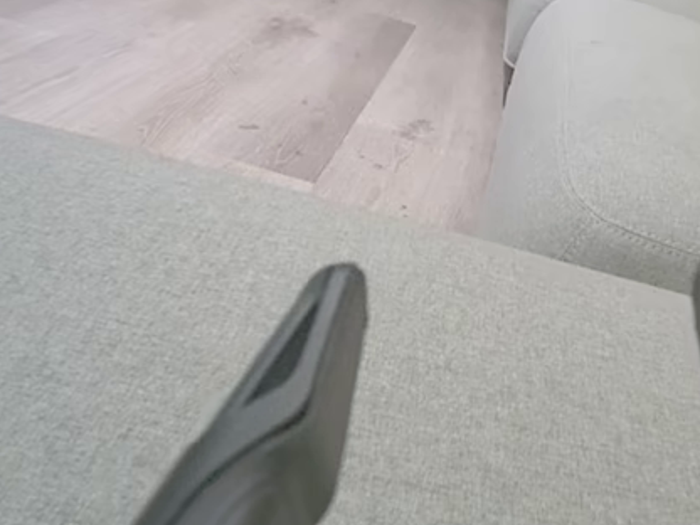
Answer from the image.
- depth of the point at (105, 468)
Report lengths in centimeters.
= 24.1
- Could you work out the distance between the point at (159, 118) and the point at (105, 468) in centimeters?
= 118.0
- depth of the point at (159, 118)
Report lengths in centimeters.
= 136.4
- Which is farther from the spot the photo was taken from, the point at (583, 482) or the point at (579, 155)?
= point at (579, 155)
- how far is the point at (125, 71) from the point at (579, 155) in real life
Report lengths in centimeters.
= 103.2
